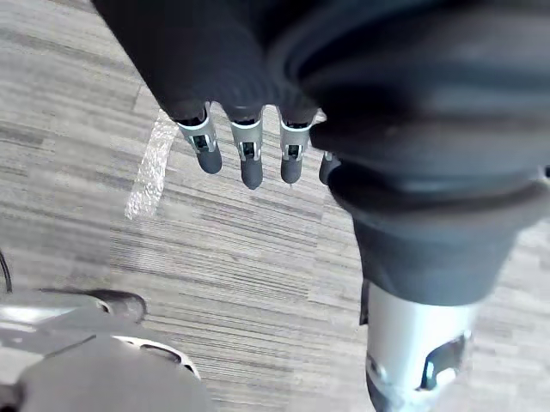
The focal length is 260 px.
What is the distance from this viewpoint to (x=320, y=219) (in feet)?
1.882

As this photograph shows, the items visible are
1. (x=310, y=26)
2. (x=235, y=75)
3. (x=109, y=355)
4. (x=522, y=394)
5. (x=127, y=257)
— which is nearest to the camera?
(x=310, y=26)

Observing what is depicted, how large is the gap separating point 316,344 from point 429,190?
1.828 feet

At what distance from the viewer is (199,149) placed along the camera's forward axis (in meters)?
0.158

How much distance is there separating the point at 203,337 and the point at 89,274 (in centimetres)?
23.5

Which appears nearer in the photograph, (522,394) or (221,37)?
(221,37)

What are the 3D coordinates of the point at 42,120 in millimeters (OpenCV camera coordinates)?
(-454, -178, 485)

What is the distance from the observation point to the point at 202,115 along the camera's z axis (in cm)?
12.2

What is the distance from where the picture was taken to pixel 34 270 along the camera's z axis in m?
0.449

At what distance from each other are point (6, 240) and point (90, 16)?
1.561 feet

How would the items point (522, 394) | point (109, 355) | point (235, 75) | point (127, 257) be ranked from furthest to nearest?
point (522, 394), point (127, 257), point (109, 355), point (235, 75)

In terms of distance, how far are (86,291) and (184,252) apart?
0.577ft

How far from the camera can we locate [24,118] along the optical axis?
479 mm

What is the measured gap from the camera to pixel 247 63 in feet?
0.233

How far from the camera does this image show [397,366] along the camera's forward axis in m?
0.073

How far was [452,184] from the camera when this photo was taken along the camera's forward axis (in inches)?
1.94

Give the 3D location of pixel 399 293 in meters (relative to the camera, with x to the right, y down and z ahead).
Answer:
(0.029, 0.020, 0.064)

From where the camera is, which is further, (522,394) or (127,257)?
(522,394)

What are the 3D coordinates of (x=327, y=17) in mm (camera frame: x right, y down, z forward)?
(8, -36, 47)

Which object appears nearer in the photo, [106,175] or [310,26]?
[310,26]

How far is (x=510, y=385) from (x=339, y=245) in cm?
58.8

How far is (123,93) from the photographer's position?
52.5 centimetres

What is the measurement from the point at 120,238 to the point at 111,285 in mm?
86
